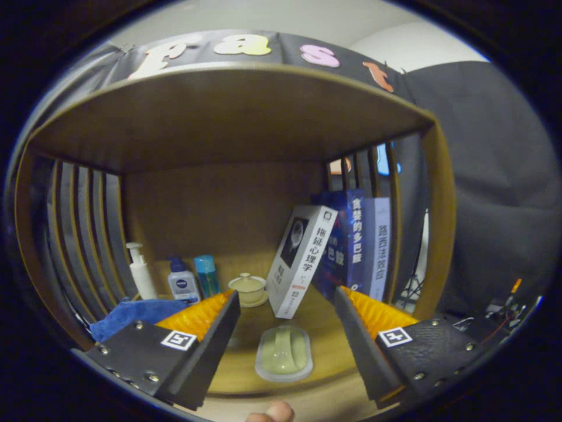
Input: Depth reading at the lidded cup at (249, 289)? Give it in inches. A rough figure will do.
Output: 13
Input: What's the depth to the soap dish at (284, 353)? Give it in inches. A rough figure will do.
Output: 6
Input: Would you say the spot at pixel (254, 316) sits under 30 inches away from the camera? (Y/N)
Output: Y
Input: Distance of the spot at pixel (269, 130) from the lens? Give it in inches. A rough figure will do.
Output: 10
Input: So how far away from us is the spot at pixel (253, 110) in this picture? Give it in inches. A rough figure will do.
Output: 8
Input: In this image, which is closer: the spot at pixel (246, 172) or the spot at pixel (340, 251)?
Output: spot at pixel (340, 251)
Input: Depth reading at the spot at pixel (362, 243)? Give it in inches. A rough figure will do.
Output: 12
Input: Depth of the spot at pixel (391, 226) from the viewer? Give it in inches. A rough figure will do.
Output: 11
